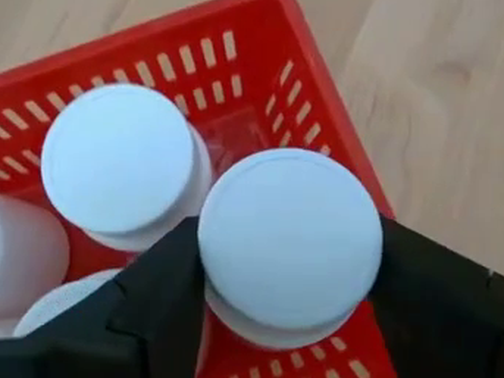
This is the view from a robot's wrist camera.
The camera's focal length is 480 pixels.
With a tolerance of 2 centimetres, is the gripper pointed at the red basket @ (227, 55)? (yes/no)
no
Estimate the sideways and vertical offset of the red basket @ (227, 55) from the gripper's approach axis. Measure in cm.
1.3 centimetres to the left and 3.0 centimetres up
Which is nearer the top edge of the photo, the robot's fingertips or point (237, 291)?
the robot's fingertips
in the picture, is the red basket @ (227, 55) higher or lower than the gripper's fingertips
higher
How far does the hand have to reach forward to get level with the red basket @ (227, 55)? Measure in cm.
~6.1 centimetres
